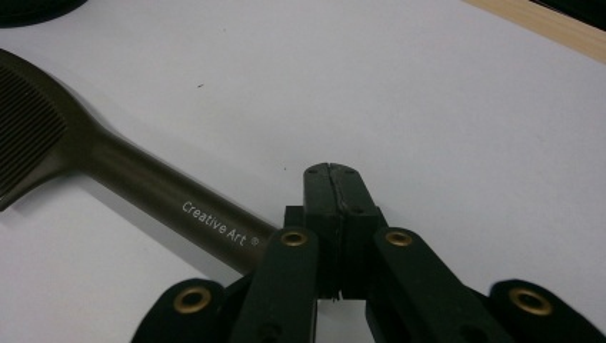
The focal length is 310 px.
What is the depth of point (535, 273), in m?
0.127
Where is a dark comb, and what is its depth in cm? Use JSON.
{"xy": [56, 140], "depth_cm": 12.3}
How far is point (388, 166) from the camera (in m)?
0.145
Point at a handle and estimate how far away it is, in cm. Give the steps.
Pixel: (200, 216)
Opposite edges: (164, 224), (189, 181)
Apparent span = sqrt((189 - 164)^2 + (224 - 181)^2) = 50 px
Real span: about 1.7 cm
Depth = focal length * real span / apparent span = 310 * 1.7 / 50 = 10.5 cm
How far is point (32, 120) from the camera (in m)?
0.127
